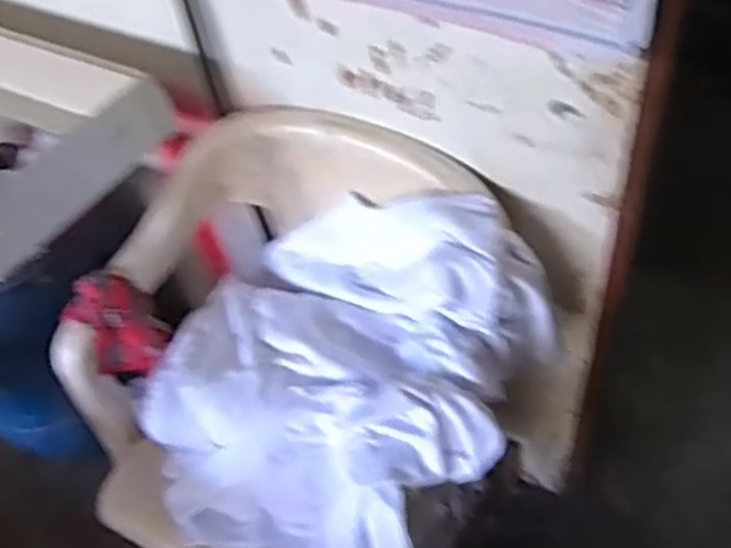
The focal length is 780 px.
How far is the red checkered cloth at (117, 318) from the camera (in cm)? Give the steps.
Endpoints: (81, 277), (150, 373)
True span ≈ 16.6 cm
Span in the image = √((150 − 81)² + (373 − 277)²) = 118 px
Distance = focal length × true span / span in the image = 780 × 16.6 / 118 = 109.7 cm
